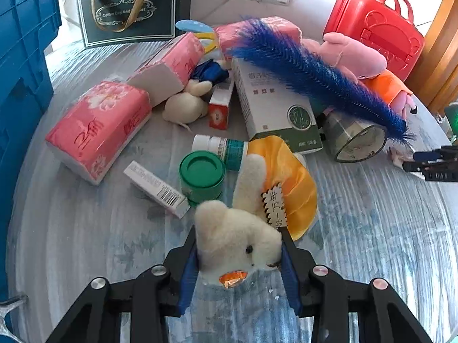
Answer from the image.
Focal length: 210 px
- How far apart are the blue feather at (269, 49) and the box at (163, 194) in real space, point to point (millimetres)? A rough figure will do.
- 179 mm
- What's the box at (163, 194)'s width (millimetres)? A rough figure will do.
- 20 mm
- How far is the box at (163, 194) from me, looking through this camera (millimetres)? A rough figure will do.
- 181 mm
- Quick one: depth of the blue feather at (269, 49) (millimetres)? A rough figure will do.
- 185 mm
